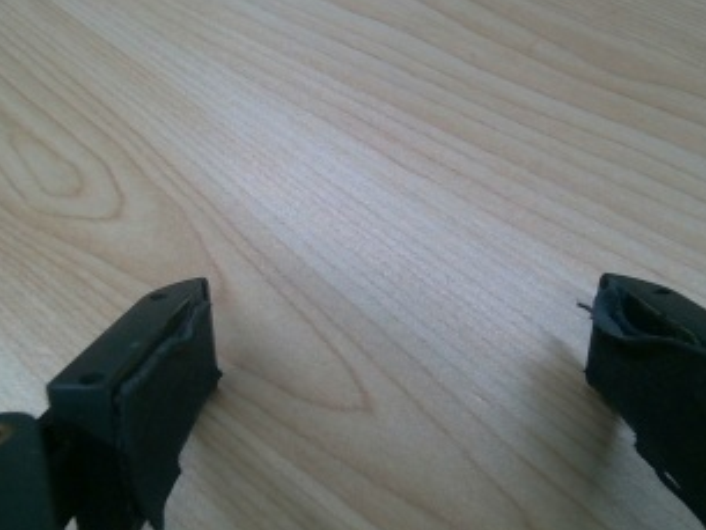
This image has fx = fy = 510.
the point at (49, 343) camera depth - 10.6 centimeters.
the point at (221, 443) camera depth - 9.6 centimeters.
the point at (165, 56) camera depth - 15.2 centimeters.
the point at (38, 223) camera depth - 12.2 centimeters.
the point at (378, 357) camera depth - 10.4 centimeters.
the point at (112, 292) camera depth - 11.2 centimeters.
